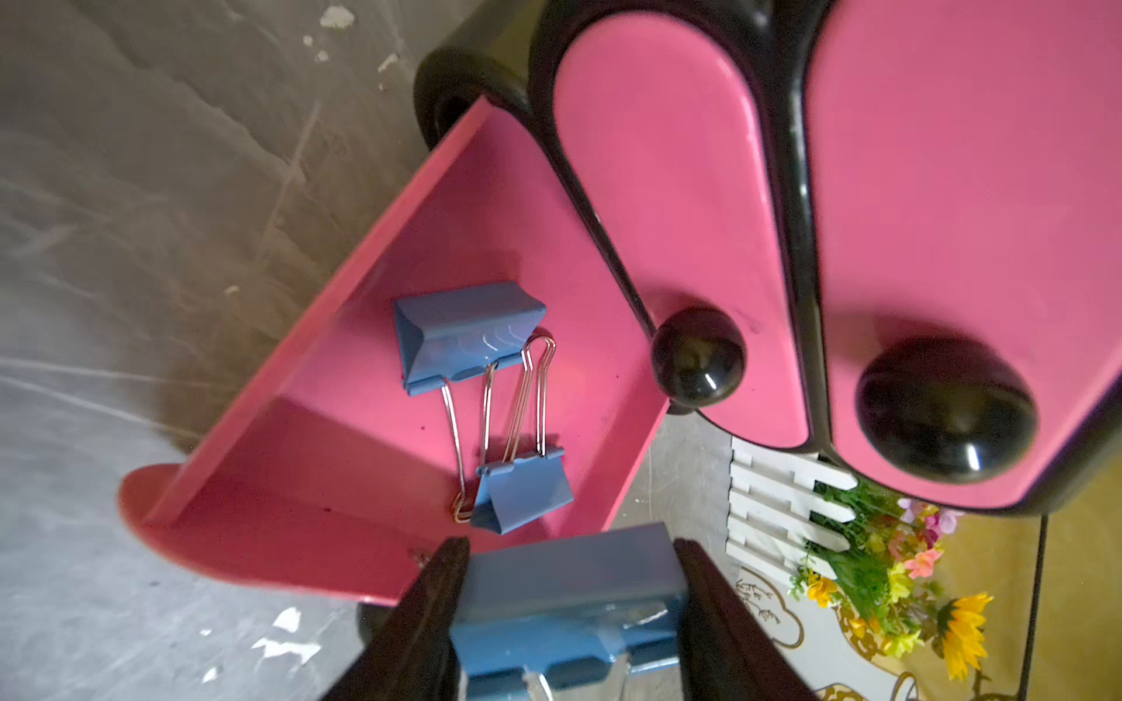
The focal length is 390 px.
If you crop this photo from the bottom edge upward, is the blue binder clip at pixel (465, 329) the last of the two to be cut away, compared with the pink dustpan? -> Yes.
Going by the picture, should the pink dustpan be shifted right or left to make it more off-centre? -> Left.
